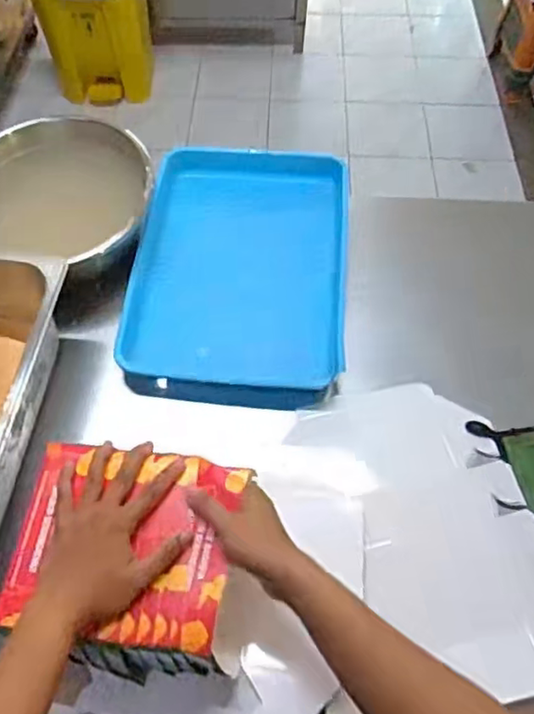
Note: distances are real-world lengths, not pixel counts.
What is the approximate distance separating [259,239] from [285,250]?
0.155ft

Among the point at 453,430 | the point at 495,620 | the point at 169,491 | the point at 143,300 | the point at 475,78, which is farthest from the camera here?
the point at 475,78

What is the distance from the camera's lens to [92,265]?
0.865 m

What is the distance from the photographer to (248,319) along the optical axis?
2.867 feet

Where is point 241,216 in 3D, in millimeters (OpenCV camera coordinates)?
(-41, -224, 947)

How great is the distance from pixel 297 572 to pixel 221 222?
566mm

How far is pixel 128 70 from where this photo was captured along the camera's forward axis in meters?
2.169

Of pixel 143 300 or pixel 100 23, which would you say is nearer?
pixel 143 300

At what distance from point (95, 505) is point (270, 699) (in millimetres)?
257

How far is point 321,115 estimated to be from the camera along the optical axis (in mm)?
2298

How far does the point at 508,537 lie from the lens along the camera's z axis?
0.729 metres

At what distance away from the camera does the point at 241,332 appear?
34.10 inches

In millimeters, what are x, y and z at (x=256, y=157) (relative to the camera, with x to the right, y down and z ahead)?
(-18, -328, 966)

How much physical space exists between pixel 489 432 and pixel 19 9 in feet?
7.763

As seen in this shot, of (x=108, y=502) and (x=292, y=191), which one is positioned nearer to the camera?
(x=108, y=502)

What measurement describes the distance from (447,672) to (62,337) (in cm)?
62.4

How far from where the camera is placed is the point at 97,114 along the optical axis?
7.367ft

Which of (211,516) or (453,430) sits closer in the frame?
(211,516)

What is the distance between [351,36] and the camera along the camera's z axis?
2.580 meters

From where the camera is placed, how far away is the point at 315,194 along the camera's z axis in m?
0.931

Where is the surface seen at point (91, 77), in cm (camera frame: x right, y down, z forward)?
(-65.8, -104.6, 214.7)

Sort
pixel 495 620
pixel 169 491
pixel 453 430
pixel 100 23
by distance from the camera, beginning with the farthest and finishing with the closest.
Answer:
pixel 100 23
pixel 453 430
pixel 495 620
pixel 169 491

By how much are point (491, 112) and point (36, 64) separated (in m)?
1.819
